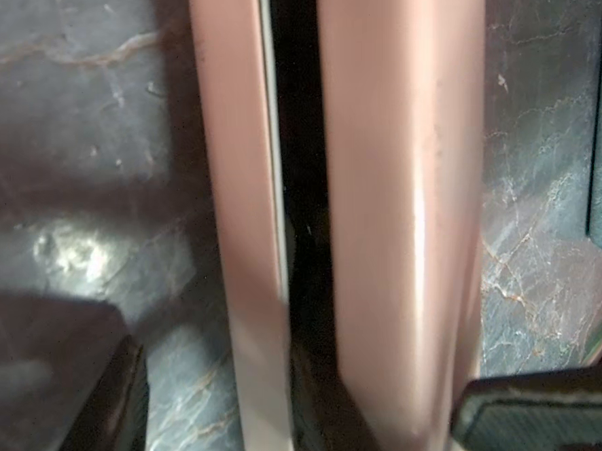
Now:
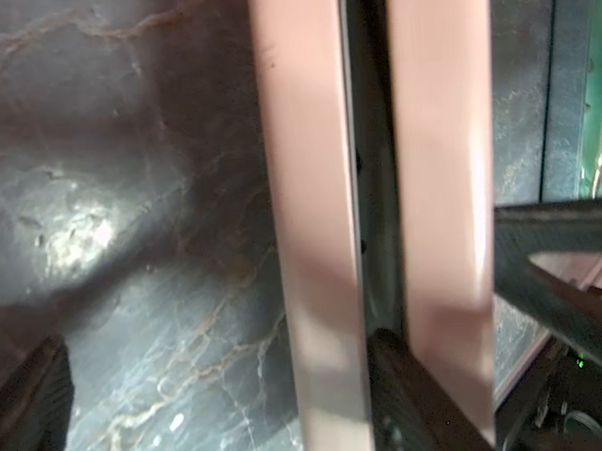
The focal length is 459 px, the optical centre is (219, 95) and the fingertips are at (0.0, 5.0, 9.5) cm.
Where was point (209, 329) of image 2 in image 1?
[209, 383]
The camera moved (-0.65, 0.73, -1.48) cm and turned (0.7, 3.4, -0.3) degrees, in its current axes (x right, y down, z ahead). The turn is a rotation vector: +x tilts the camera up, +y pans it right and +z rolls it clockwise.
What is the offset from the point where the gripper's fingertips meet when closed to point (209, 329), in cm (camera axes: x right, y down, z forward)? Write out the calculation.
In image 1: (209, 383)
Lens distortion: small
With the camera's turn undone = (209, 383) rotated by (-0.7, -3.4, 0.3) degrees = (180, 392)
Disparity in y = 392 - 329 = 63 px
Pixels from centre = 392 - 95 = 297 px
Depth = (focal length · move down - pixels from centre · move ahead) / disparity = (459 · 0.73 - 297 · (-1.48)) / 63 = (335.07 - (-439.56)) / 63 = 774.63 / 63 = 12.3 cm
Right of the camera ≈ -0.3 cm
Down from the camera ≈ 5.9 cm
Offset = (right, down, depth) - fingertips = (-0.3, 5.9, 12.3) - (0.0, 5.0, 9.5) = (-0.3, 0.9, 2.8) cm
Would closing now pinch that exact spot? no
